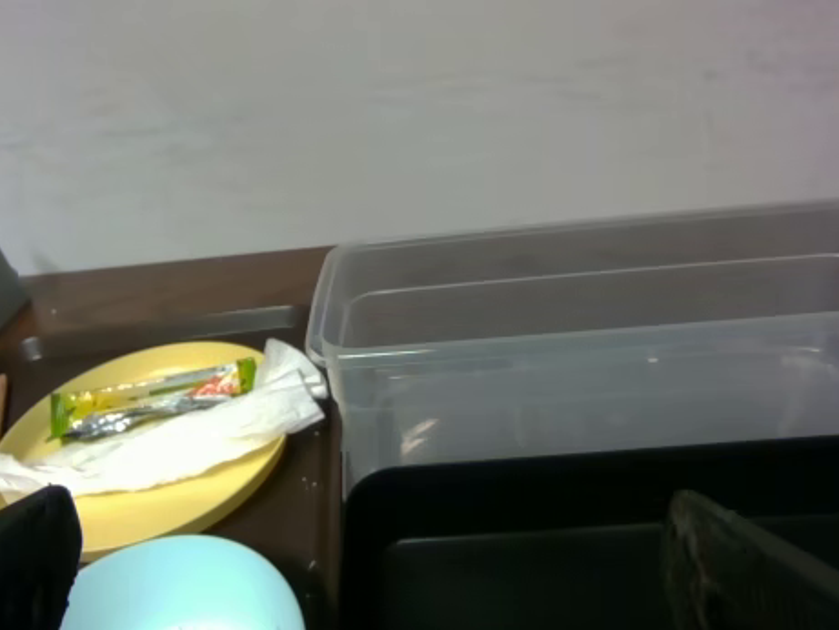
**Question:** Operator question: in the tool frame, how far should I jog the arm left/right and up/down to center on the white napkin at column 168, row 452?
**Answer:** 4.5 in to the left / 5.4 in down.

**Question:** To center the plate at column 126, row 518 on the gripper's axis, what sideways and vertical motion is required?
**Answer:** 5.2 in to the left / 6.4 in down.

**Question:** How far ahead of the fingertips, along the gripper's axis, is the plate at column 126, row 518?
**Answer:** 7.1 in.

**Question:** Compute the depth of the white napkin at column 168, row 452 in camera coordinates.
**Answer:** 13.4 in.

